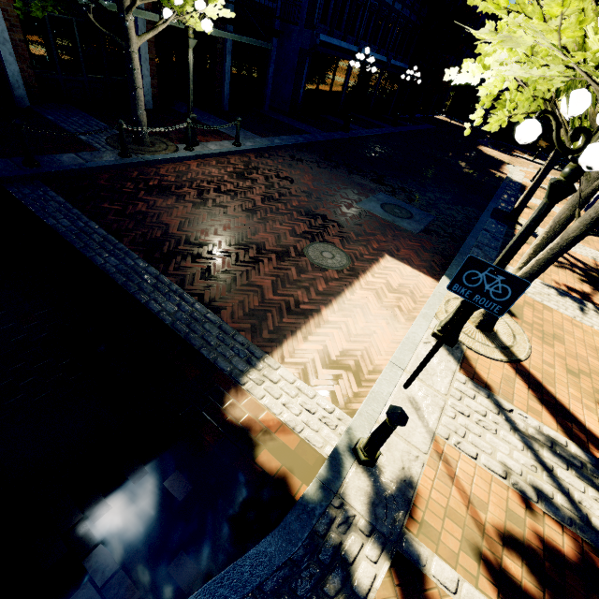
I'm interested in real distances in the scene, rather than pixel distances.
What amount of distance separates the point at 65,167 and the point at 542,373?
33.3ft

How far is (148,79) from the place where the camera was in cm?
1109

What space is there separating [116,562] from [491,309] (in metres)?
3.88

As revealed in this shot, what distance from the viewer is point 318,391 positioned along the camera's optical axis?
12.7 feet

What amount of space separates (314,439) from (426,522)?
51.0 inches

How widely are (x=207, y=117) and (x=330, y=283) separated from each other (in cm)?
1090

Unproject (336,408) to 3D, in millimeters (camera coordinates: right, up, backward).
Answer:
(461, -1359, -3732)

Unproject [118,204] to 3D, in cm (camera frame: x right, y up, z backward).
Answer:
(-374, 196, -619)

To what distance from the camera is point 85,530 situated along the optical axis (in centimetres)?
241

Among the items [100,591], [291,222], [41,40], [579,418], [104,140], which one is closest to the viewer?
[100,591]

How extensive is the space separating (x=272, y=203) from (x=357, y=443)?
6.33 metres

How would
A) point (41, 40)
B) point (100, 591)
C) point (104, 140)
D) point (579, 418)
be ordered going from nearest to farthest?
1. point (100, 591)
2. point (579, 418)
3. point (104, 140)
4. point (41, 40)

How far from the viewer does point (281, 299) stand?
5062 mm

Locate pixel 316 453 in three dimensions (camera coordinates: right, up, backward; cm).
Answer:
(19, -168, -327)

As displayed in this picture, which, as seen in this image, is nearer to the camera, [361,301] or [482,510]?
[482,510]

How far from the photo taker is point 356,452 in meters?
3.17

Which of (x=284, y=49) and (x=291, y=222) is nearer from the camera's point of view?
(x=291, y=222)

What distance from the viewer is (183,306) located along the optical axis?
445 centimetres

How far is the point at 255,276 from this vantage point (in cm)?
539

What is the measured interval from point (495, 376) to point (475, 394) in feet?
2.24

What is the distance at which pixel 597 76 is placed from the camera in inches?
97.0

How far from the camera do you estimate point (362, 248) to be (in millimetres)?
7098

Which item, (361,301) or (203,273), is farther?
(361,301)
